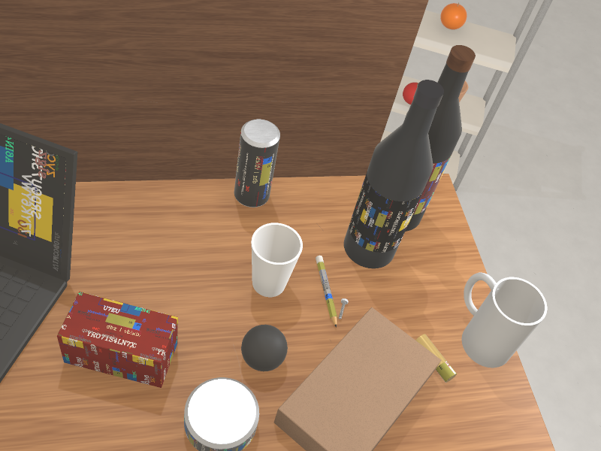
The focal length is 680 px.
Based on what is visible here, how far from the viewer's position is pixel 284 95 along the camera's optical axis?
1315 mm

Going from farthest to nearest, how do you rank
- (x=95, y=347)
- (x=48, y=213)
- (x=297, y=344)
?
(x=297, y=344)
(x=48, y=213)
(x=95, y=347)

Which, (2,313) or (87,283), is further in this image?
(87,283)

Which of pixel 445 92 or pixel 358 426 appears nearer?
pixel 358 426

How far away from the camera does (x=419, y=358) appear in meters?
0.846

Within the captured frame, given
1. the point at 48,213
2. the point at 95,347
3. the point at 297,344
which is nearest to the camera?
the point at 95,347

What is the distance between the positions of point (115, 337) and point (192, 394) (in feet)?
0.357

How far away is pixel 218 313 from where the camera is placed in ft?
2.923

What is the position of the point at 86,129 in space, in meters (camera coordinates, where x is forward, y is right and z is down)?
(1.303, -0.407, -0.182)

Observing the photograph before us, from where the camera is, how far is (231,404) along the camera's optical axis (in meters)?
0.781

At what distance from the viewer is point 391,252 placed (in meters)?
0.951

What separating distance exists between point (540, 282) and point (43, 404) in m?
1.565

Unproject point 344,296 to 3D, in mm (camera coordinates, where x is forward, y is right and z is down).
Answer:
(936, 60, 97)

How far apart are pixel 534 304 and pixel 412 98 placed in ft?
3.943

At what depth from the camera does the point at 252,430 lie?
768mm

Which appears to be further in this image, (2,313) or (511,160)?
(511,160)

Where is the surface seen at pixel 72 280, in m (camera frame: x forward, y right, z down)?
(0.888, -0.296, 0.072)

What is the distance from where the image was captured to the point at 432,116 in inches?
30.61

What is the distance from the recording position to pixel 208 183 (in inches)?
40.28

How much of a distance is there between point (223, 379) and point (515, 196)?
1619mm

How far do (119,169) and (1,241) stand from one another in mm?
555

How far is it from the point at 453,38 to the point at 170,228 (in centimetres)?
117.5

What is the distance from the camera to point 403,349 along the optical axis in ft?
2.787
